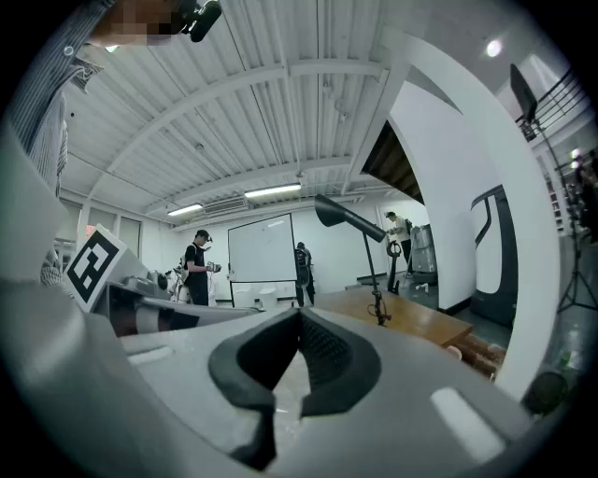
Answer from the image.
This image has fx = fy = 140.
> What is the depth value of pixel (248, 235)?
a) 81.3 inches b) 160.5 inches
a)
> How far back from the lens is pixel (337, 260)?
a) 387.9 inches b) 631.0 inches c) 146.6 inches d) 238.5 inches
c)
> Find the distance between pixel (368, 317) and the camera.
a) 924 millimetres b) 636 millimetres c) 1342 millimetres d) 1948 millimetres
b)
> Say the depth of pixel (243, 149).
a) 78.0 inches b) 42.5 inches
a)
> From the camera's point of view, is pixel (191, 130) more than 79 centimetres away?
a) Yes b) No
a)
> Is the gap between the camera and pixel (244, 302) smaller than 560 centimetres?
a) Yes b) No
a)
